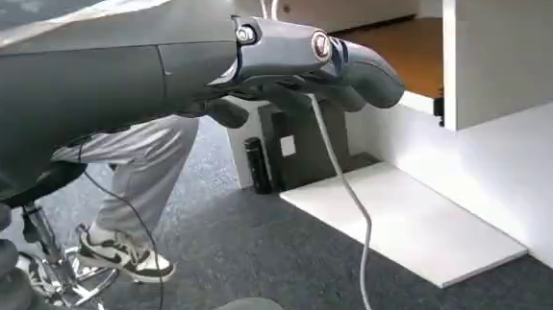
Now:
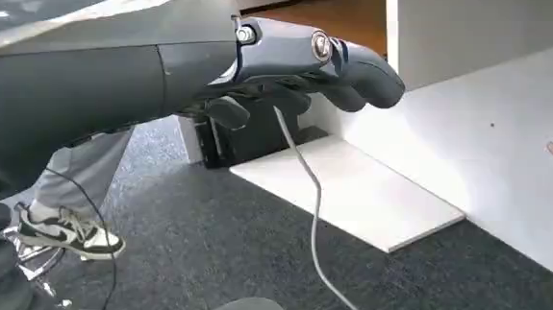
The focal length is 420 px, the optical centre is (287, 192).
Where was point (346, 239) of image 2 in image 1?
[398, 271]
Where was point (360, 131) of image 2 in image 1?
[416, 159]
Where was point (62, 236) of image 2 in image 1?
[116, 258]
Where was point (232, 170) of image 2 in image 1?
[282, 196]
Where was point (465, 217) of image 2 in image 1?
[527, 252]
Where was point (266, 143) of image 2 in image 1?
[317, 169]
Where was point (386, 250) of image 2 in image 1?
[440, 284]
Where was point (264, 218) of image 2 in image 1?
[313, 246]
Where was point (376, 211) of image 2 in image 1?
[430, 243]
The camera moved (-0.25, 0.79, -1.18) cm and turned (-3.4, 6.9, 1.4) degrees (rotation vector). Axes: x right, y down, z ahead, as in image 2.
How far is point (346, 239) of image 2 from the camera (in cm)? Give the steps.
In image 1: (398, 271)
Lens distortion: small
Without the rotation = (398, 271) rotated by (3.4, -6.9, -1.4) degrees = (346, 242)
Shift in y = 242 − 239 = 3 px, too small to triangulate
Depth by eye ≈ 109.4 cm
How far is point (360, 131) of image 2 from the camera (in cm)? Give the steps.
In image 1: (416, 159)
Lens distortion: small
Without the rotation = (416, 159) rotated by (3.4, -6.9, -1.4) degrees = (362, 133)
Shift in x = 362 − 360 = 2 px, too small to triangulate
Depth by eye ≈ 151.4 cm
